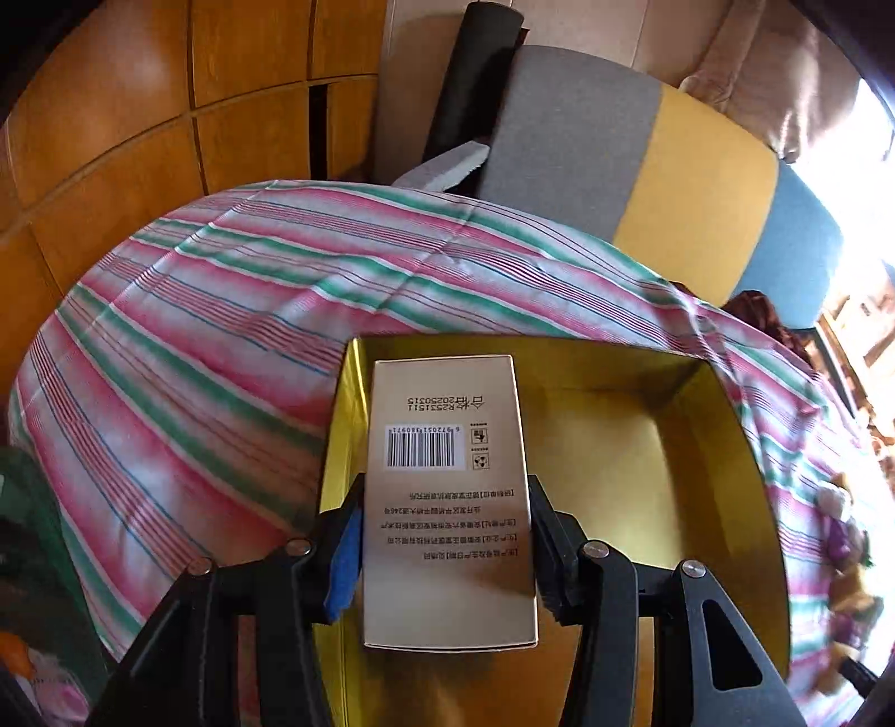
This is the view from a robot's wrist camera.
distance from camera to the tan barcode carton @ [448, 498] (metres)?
I'd say 0.098 m.
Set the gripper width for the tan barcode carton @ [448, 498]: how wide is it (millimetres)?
Roughly 49 mm.
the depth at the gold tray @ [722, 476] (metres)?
0.196 m from the camera.
